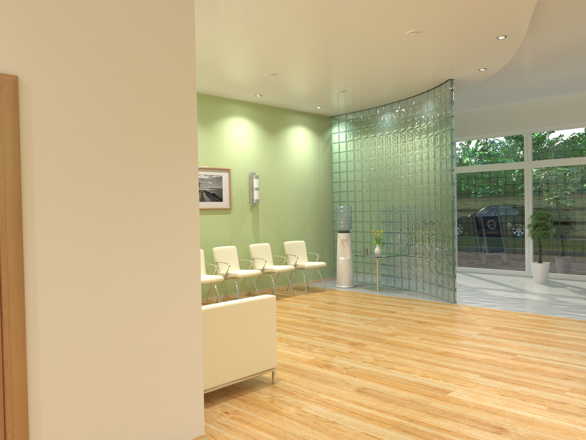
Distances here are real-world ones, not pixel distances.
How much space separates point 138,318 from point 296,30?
3675mm

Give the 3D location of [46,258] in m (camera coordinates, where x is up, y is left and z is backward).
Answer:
(-0.19, 1.23, -2.54)

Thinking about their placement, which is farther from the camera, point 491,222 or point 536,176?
point 491,222

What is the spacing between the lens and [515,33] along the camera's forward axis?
18.4 ft

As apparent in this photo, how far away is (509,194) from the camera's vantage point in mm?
10563

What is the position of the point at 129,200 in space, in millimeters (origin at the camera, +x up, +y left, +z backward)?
(111, 922, -2853)

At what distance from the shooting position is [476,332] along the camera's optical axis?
5.88 metres

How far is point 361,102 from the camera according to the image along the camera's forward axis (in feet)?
29.9

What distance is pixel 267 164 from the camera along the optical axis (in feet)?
30.1

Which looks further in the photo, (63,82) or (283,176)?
(283,176)

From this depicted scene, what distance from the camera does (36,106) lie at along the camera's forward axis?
2.50 metres

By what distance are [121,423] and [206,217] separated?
5.53 meters

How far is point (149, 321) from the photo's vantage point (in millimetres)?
2941

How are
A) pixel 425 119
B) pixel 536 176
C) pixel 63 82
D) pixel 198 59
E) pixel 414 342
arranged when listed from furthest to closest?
pixel 536 176
pixel 425 119
pixel 198 59
pixel 414 342
pixel 63 82

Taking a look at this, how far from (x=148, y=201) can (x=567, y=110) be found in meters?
9.22

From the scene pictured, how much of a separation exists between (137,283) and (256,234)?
20.0 ft

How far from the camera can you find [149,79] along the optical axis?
2941mm

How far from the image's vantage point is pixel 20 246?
2434mm

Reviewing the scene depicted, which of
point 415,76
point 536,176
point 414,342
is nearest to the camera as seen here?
point 414,342

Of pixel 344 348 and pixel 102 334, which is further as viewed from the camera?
pixel 344 348

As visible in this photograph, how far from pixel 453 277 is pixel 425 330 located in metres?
1.89

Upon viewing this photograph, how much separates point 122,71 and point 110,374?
1667mm

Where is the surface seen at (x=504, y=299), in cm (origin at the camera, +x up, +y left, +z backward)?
(-123, -327, -784)
